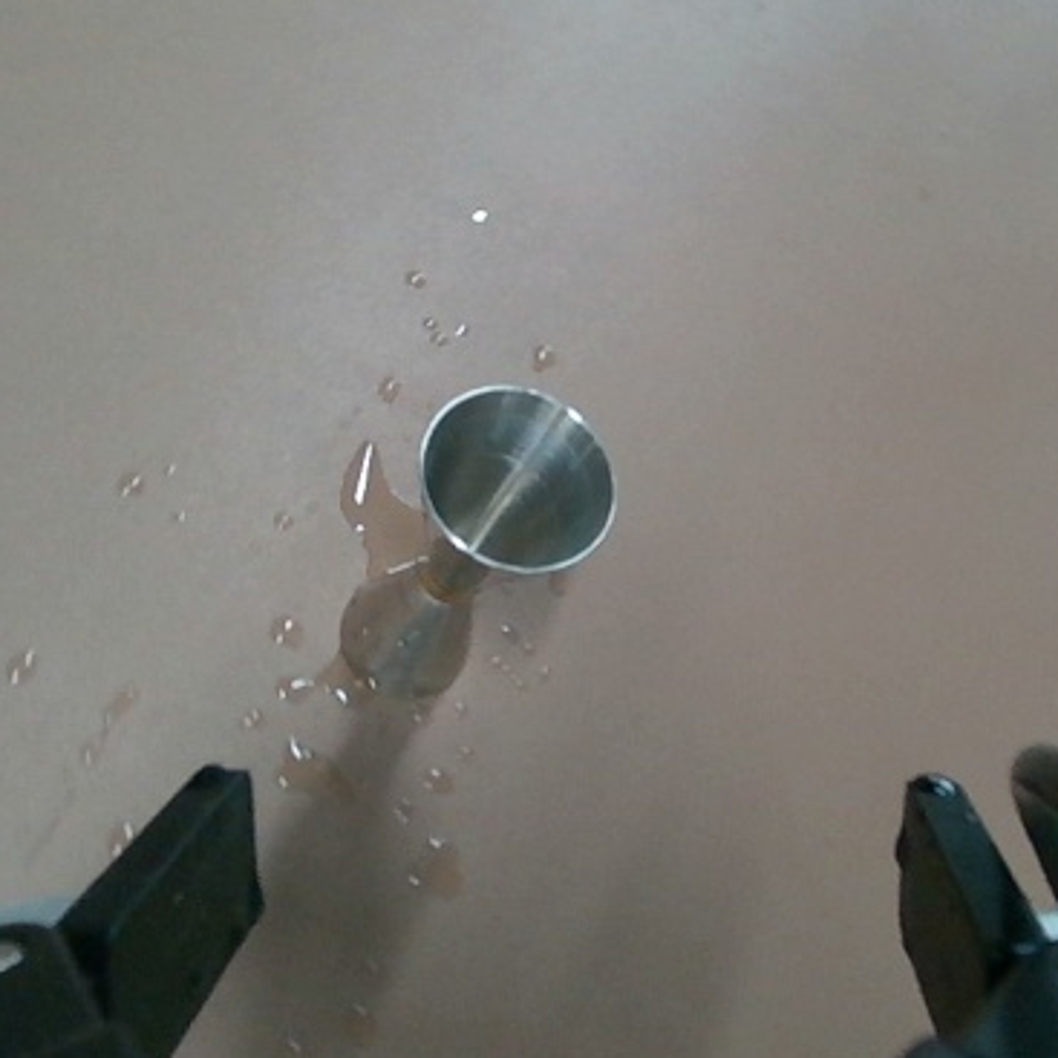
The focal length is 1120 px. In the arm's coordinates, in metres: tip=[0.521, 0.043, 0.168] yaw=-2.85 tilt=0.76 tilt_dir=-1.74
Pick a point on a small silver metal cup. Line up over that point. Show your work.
Small silver metal cup: at (517, 482)
Going straight down, the gripper lands at: (370, 975)
Offset right in the image ≈ 0.007 m
Offset up in the image ≈ 0.099 m
Image right, in the arm's axes = (cos(yaw), sin(yaw)) = (cos(-2.85), sin(-2.85)) = (-0.958, -0.287)
Image up, in the arm's axes = (-sin(yaw), cos(yaw)) = (0.287, -0.958)
Move = offset right × image right + offset up × image up = 0.007 × (-0.958, -0.287) + 0.099 × (0.287, -0.958) = (0.022, -0.097) m
Goal = tip + move = (0.521, 0.043) + (0.022, -0.097) = (0.543, -0.054) m
Distance to move = √(0.022² + (-0.097)²) = 0.099 m
Lined up before moving (within 0.02 m)? 0.099 ≥ 0.02, so no
